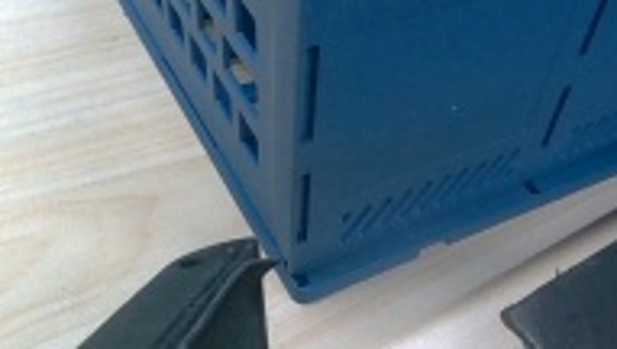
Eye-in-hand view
Tell me if point column 214, row 37 is nearer to the camera than 300 millimetres. Yes or no?
Answer:
yes
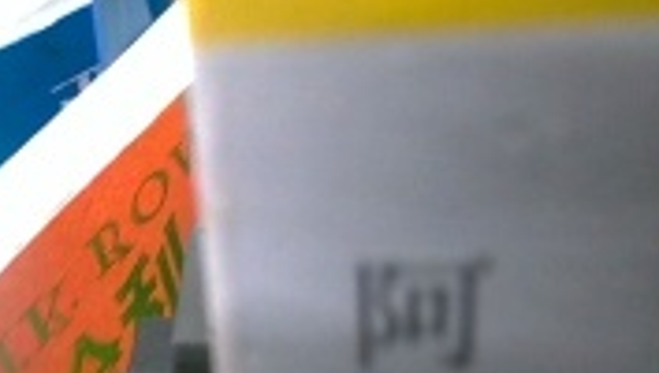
Tell me if point column 109, row 98 is nearer to the camera than 400 millimetres. Yes or no?
Answer:
yes
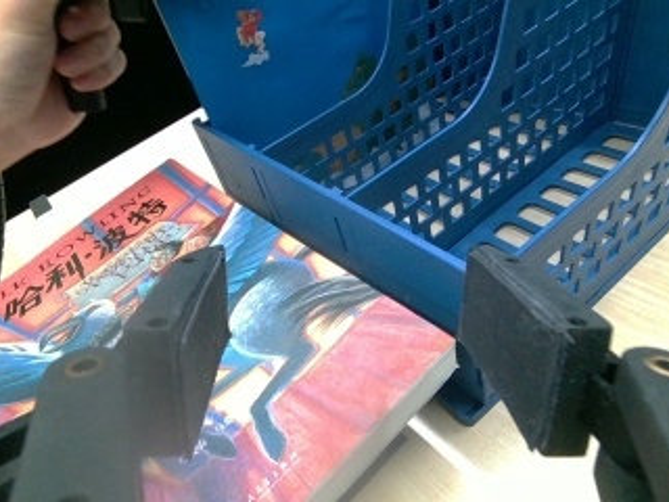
Tell me if point column 185, row 277 is nearer to the camera than 100 millimetres. Yes or no?
Answer:
yes
